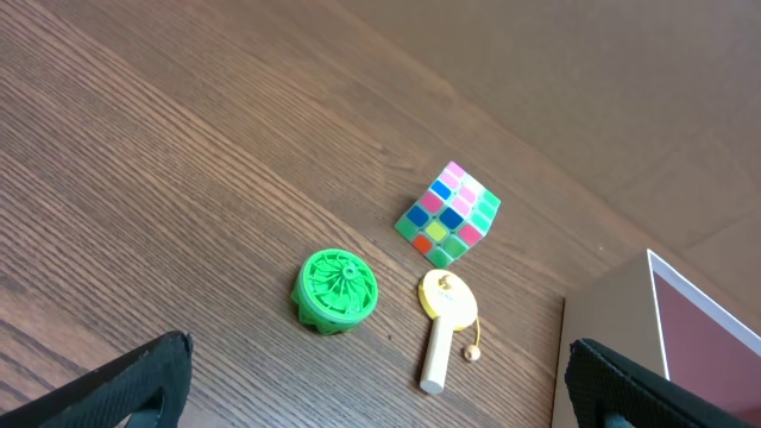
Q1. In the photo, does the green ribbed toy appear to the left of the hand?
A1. Yes

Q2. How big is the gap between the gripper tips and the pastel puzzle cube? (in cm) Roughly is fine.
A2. 21cm

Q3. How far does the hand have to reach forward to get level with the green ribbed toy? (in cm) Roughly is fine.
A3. 12cm

